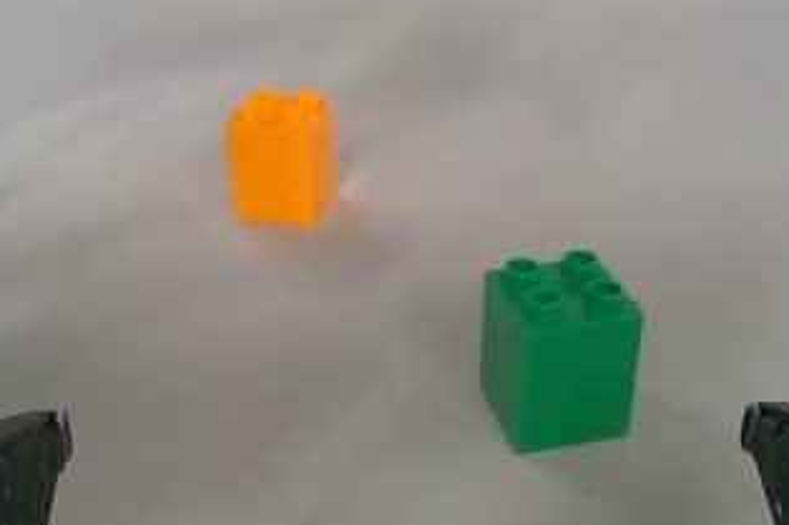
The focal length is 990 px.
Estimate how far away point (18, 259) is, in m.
0.358
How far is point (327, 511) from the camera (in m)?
0.243
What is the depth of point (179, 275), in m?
0.345
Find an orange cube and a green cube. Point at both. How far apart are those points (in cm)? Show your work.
Orange cube: pixel (282, 159), depth ≈ 35.6 cm
Green cube: pixel (561, 350), depth ≈ 24.3 cm
Difference across the image ≈ 10.4 cm
Depth difference = 35.6 − 24.3 = 11.3 cm
Total distance = √(difference across the image² + depth difference²) = √(10.4² + 11.3²) = 15.4 cm
